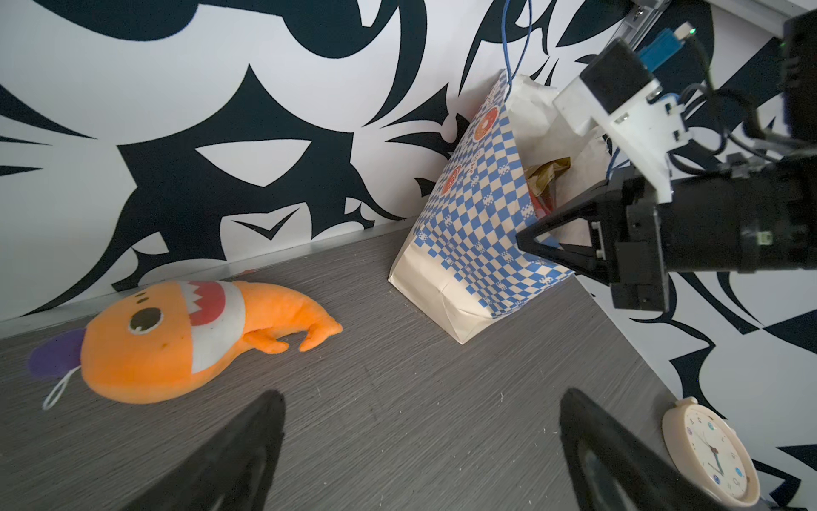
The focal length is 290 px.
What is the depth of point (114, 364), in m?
0.23
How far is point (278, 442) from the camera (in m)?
0.10
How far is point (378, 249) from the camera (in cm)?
50.7
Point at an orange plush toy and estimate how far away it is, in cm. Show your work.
Position in the image: (160, 343)
Edge pixels: (162, 282), (199, 386)
Apparent span = √((199 − 162)² + (386 − 282)²) = 110 px
Actual span ≈ 10.0 cm
Distance = focal length × actual span / apparent span = 290 × 10.0 / 110 = 26.4 cm
